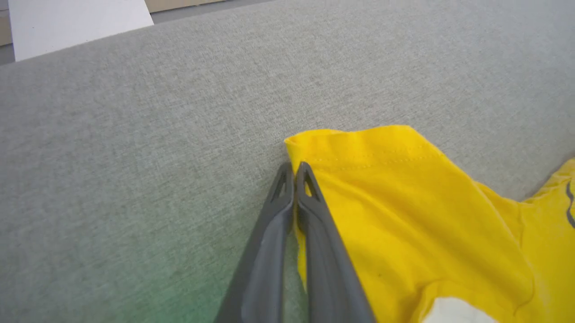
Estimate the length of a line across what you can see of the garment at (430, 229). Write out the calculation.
Actual span: about 8.1 cm
Endpoints: (430, 143), (430, 308)
Span in the image = 308 - 143 = 165 px
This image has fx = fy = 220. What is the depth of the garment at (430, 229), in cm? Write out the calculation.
Depth = focal length * actual span / span in the image = 220 * 8.1 / 165 = 10.8 cm
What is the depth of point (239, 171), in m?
0.10
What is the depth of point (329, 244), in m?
0.07
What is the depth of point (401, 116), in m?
0.13
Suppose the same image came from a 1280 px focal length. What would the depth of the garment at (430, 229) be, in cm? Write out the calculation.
Depth = focal length * actual span / span in the image = 1280 * 8.1 / 165 = 62.8 cm
